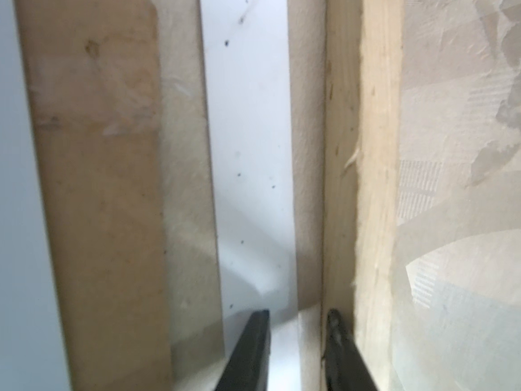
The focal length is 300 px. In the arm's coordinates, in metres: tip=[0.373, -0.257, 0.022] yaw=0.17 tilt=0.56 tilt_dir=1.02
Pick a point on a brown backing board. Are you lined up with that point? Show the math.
Brown backing board: at (93, 129)
Going straight down, the gripper lands at: (286, 318)
Gap right in the image ≈ -0.052 m
Gap up in the image ≈ 0.058 m
Image right, in the arm's axes = (cos(yaw), sin(yaw)) = (cos(0.17), sin(0.17)) = (0.986, 0.169)
Image up, in the arm's axes = (-sin(yaw), cos(yaw)) = (-0.169, 0.986)
Move = gap right × image right + gap up × image up = -0.052 × (0.986, 0.169) + 0.058 × (-0.169, 0.986) = (-0.061, 0.048) m
Target = tip + move = (0.373, -0.257) + (-0.061, 0.048) = (0.312, -0.209) m
Length of the move = √((-0.061)² + 0.048²) = 0.078 m
Lined up (within 0.02 m)? 0.078 ≥ 0.02, so no
